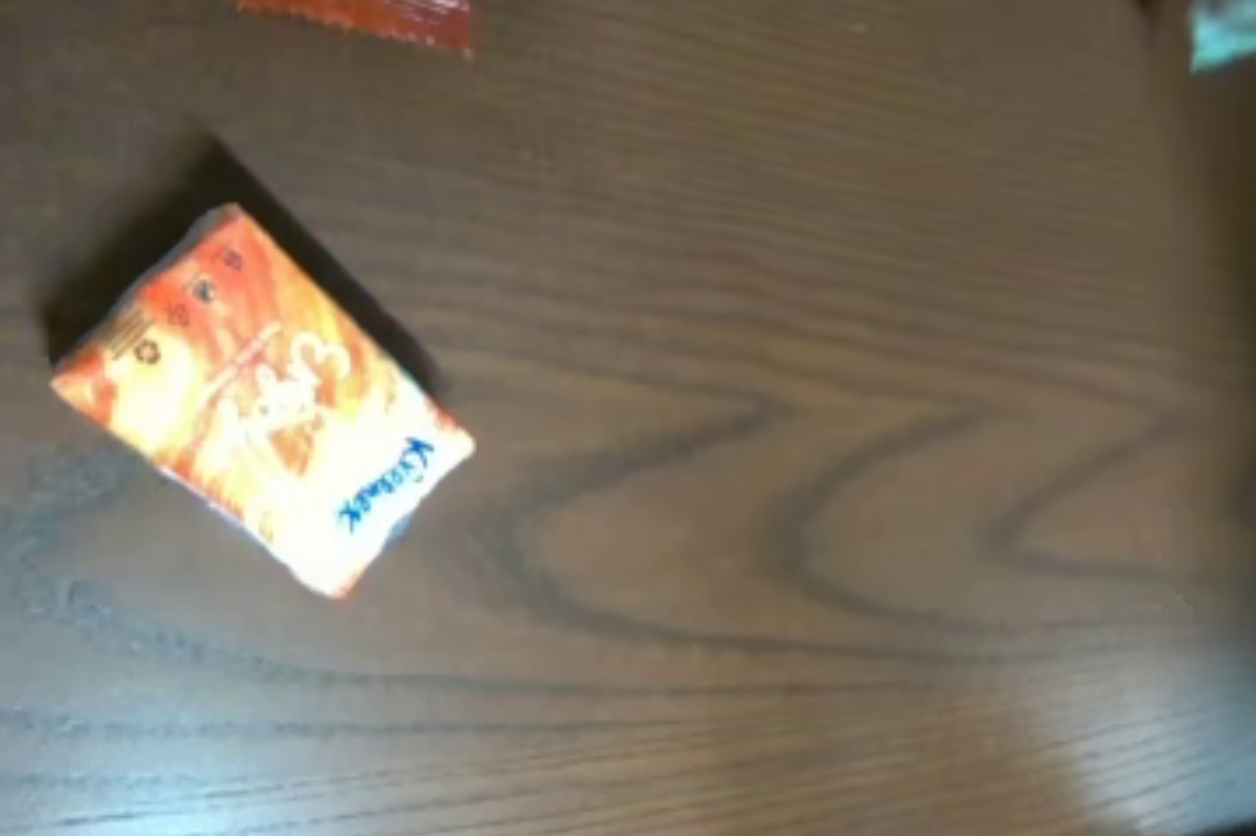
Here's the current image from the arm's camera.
Operator: Does the width of the orange box at column 229, row 372 exceed 2 cm? (yes/no)
Robot: yes
Operator: In the real world, how long is the orange box at column 229, row 372? (Unit: centimeters) A rough figure will do.
Robot: 7
Operator: Please tell me the depth of the orange box at column 229, row 372 as seen from the camera. (Unit: centimeters) A rough figure will do.
Robot: 23
